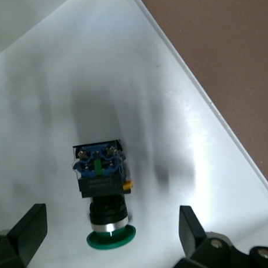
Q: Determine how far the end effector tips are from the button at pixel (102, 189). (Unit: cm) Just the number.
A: 1.8
